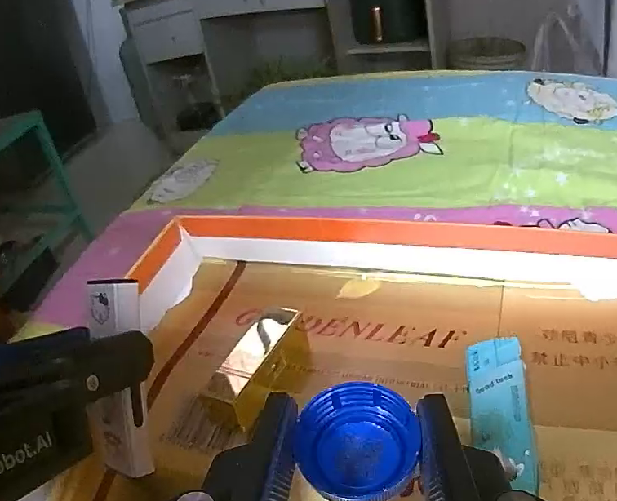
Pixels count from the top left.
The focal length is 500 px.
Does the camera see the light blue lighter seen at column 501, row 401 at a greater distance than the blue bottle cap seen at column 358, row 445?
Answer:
yes
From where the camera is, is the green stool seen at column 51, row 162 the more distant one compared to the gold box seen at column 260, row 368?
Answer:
yes
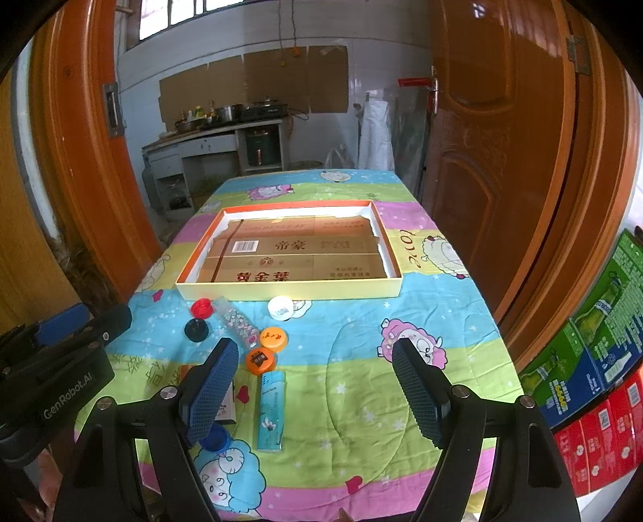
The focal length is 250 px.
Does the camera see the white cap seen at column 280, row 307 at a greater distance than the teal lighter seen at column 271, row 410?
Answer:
yes
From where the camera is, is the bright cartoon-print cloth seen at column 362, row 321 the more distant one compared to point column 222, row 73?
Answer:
no
